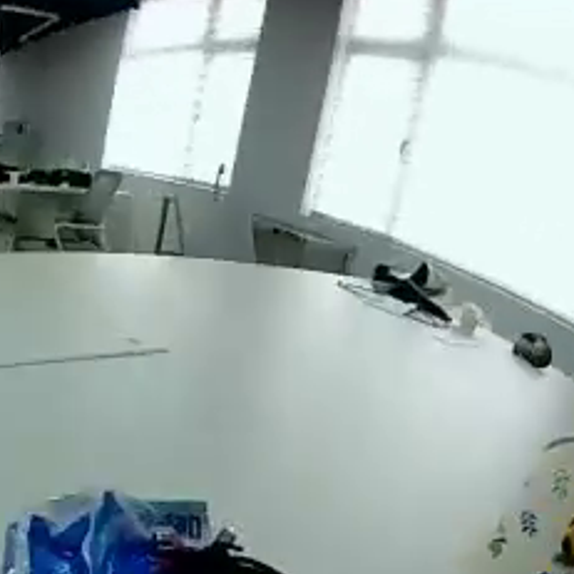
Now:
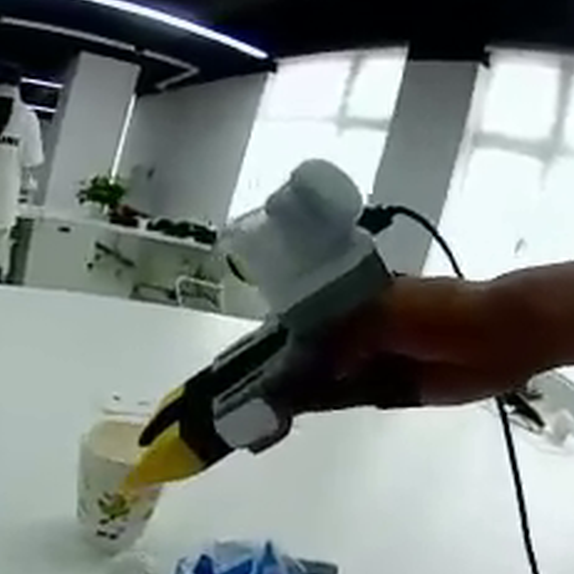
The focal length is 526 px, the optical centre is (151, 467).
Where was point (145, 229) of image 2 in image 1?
[17, 182]
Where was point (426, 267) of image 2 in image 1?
[308, 179]
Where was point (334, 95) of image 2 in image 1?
[198, 23]
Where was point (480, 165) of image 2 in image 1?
[356, 72]
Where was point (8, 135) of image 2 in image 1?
out of view
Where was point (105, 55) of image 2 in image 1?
out of view
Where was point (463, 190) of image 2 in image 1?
[340, 99]
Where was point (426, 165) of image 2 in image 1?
[299, 79]
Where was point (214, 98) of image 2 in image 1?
[78, 42]
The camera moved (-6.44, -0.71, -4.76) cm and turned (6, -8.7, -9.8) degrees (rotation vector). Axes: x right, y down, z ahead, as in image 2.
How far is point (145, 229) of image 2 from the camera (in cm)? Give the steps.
In image 1: (17, 182)
Lens distortion: too large to triangulate
Estimated depth: about 346.4 cm
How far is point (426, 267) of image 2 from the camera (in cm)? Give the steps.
In image 1: (308, 179)
Lens distortion: too large to triangulate
Estimated depth: about 267.5 cm
